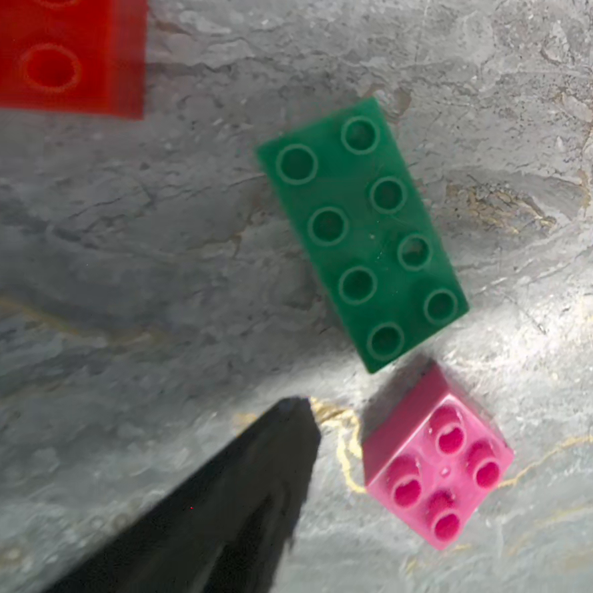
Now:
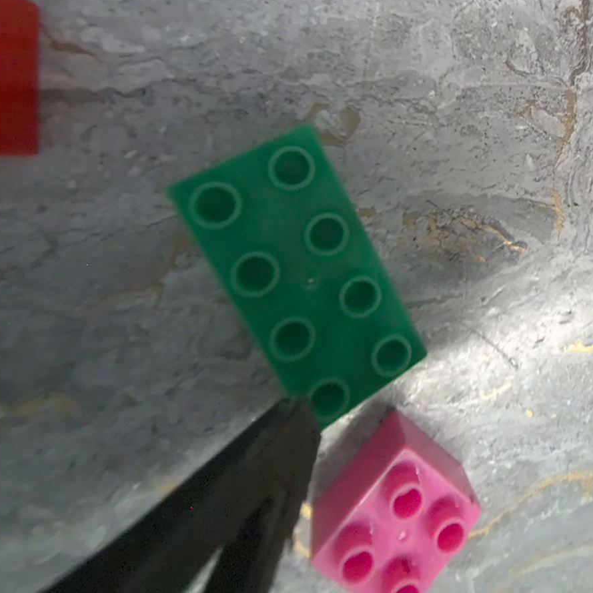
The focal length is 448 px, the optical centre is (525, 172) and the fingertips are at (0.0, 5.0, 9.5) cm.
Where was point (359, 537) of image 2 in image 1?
[408, 468]
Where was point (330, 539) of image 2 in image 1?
[382, 470]
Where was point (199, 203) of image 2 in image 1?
[283, 162]
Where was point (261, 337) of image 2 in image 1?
[330, 283]
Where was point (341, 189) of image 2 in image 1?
[400, 157]
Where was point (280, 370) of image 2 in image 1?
[345, 313]
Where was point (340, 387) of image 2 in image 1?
[396, 332]
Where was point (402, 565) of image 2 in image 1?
[444, 497]
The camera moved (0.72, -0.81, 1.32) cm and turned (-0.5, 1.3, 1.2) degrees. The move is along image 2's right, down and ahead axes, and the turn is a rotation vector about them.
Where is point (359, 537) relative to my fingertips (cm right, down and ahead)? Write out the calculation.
Same point in image 1: (408, 468)
Lens distortion: small
Without the rotation = (408, 468) rotated by (0.5, -1.3, -1.2) degrees = (404, 467)
Parallax in y = 467 - 537 = -70 px
Pixels from centre = 467 - 172 = 295 px
Depth = (focal length × move down - pixels from centre × move ahead) / parallax = (448 × (-0.81) - 295 × 1.32) / (-70) = (-362.88 - 389.4) / (-70) = -752.28 / (-70) = 10.7 cm
Right of the camera ≈ -4.0 cm
Down from the camera ≈ 8.2 cm
From the fingertips = (right, down, depth) - fingertips = (-4.0, 8.2, 10.7) - (0.0, 5.0, 9.5) = (-4.0, 3.2, 1.2) cm
Is that point where the fingertips would close? no
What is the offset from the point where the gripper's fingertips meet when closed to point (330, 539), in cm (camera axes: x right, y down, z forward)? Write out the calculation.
Same point in image 1: (382, 470)
Lens distortion: small
Without the rotation = (382, 470) rotated by (0.5, -1.3, -1.2) degrees = (378, 470)
Parallax in y = 470 - 539 = -69 px
Pixels from centre = 470 - 172 = 298 px
Depth = (focal length × move down - pixels from centre × move ahead) / parallax = (448 × (-0.81) - 298 × 1.32) / (-69) = (-362.88 - 393.36) / (-69) = -756.24 / (-69) = 11.0 cm
Right of the camera ≈ -4.8 cm
Down from the camera ≈ 8.5 cm
From the fingertips = (right, down, depth) - fingertips = (-4.8, 8.5, 11.0) - (0.0, 5.0, 9.5) = (-4.8, 3.5, 1.5) cm
Is that point where the fingertips would close? no
